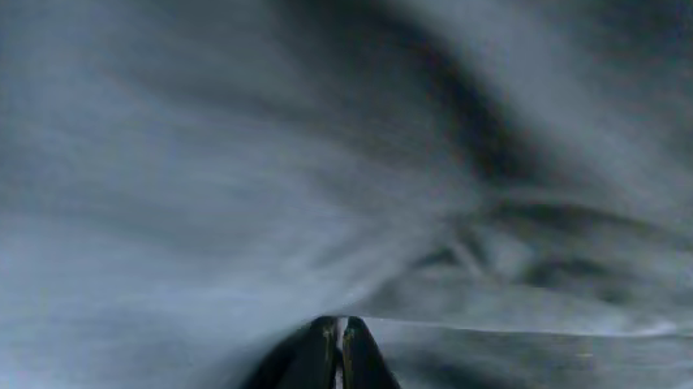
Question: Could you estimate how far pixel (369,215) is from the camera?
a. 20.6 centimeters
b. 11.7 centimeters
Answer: b

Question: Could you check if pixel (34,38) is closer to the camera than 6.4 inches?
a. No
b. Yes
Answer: b

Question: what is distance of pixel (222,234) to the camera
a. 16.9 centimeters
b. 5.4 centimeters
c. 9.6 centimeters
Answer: c

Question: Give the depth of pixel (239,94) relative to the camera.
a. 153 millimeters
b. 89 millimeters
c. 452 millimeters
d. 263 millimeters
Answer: b

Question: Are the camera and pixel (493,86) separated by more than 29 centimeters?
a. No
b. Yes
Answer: a

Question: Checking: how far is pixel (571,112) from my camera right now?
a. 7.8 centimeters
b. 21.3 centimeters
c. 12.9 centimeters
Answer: c

